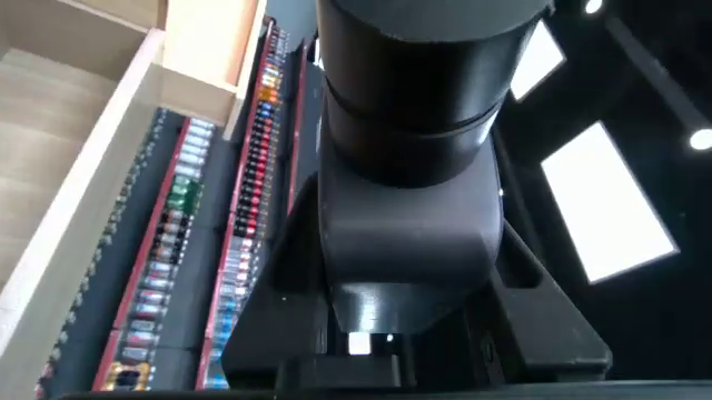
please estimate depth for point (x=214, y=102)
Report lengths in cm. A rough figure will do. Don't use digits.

Eighty-six centimetres.

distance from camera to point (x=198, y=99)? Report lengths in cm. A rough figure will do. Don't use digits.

Eighty-five centimetres.

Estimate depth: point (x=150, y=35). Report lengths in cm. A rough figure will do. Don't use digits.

Sixty-six centimetres.

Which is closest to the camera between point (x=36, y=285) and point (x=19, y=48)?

Point (x=36, y=285).

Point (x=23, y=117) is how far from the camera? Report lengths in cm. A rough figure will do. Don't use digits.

Fifty-nine centimetres.

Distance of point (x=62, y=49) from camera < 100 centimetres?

Yes.

